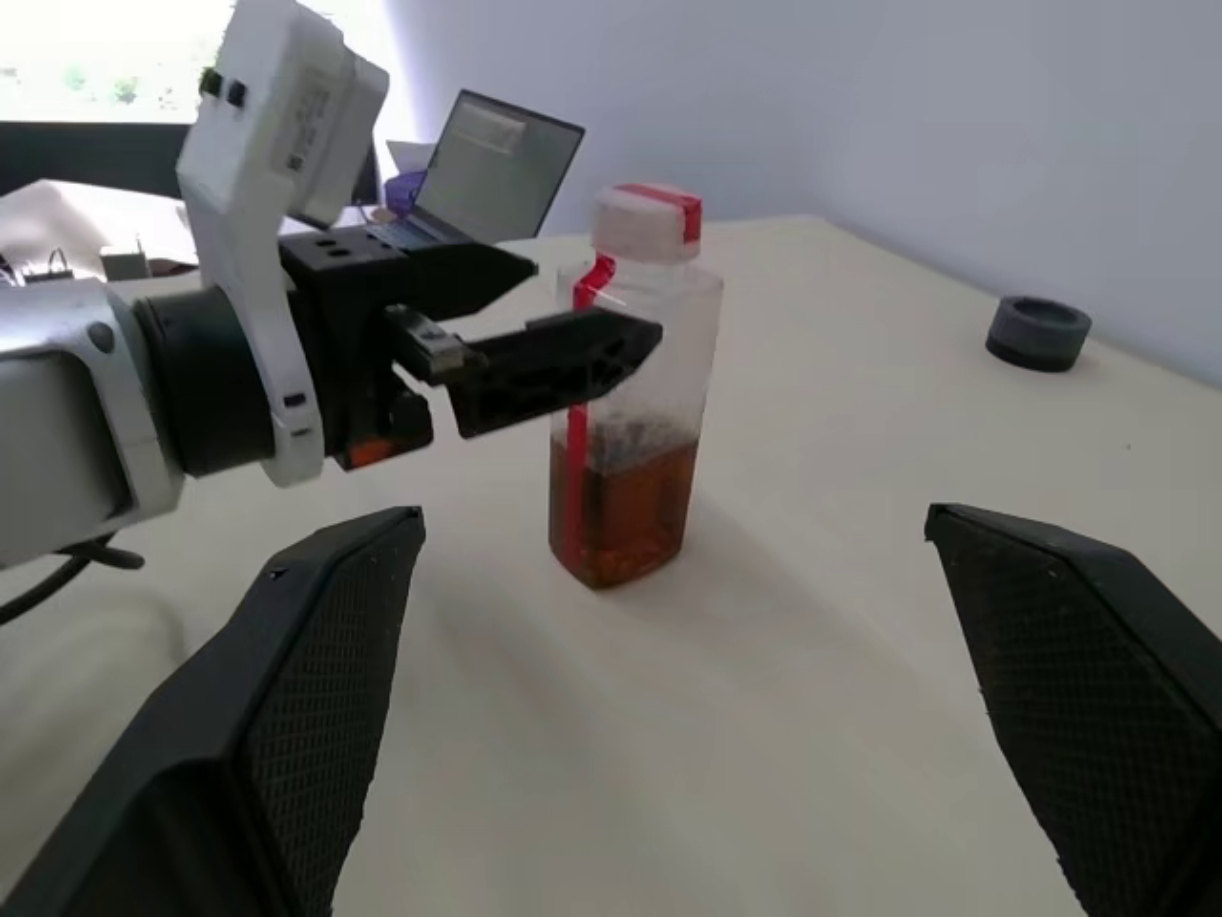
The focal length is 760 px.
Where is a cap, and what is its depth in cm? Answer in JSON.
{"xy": [642, 220], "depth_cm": 24.7}
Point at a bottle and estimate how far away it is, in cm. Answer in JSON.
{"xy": [621, 447], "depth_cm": 28.4}
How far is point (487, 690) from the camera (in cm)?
27.1
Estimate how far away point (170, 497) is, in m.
0.176
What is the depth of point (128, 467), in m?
0.167
